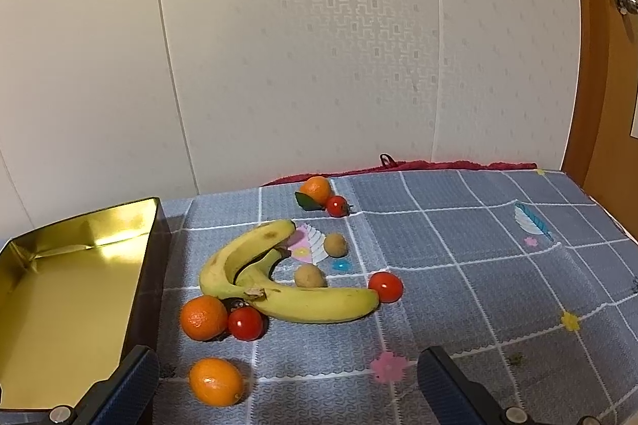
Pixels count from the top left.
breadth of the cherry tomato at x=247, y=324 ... 3.0 centimetres
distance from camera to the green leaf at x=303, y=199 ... 39.0 centimetres
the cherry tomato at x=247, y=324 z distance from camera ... 24.9 centimetres
